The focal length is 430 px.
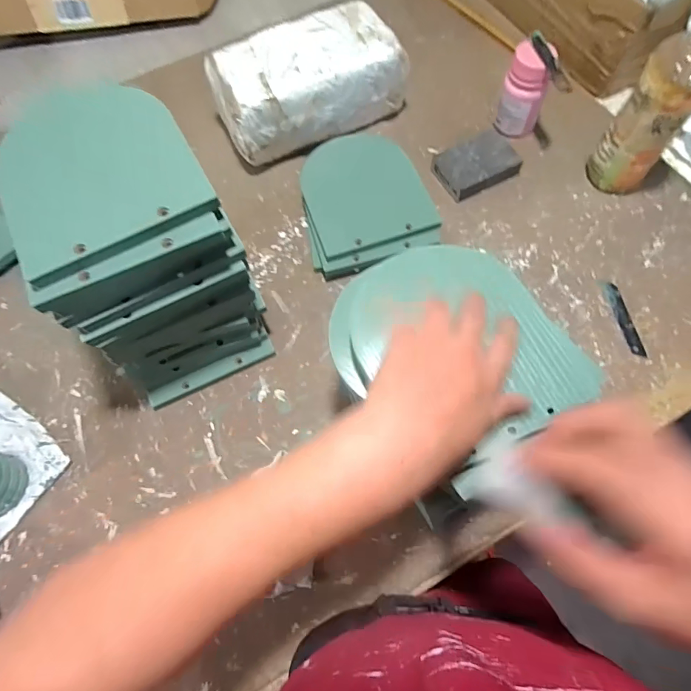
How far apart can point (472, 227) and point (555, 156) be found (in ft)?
0.592

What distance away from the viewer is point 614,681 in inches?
8.41

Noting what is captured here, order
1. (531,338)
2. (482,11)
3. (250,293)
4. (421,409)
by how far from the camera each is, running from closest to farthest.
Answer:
(421,409)
(531,338)
(250,293)
(482,11)

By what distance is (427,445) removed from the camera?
225 mm

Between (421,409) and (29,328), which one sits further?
(29,328)

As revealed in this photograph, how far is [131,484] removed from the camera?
45.5 cm

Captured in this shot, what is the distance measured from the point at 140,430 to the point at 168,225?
10.04 inches

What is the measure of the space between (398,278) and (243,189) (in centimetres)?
36.4

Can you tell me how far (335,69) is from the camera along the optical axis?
54.7 cm

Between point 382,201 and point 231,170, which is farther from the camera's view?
point 231,170

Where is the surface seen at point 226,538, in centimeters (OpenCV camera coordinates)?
(-5.7, 9.4, 20.5)

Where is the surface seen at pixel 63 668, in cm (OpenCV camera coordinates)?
(-11.8, 13.6, 17.7)

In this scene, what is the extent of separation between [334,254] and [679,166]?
53.1 cm

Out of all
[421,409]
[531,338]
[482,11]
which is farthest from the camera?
[482,11]

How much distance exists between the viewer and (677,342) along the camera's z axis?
18.96 inches

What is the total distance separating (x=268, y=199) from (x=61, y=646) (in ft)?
1.758

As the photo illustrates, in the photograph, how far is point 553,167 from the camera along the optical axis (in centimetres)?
60.1

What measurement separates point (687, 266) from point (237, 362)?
56.5 centimetres

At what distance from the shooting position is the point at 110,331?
0.364 m

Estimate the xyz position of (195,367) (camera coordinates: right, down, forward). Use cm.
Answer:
(-16.9, 2.6, 48.6)

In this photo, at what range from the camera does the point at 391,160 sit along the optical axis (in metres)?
0.556

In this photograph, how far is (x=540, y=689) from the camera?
0.207m

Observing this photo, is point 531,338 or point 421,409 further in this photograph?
point 531,338
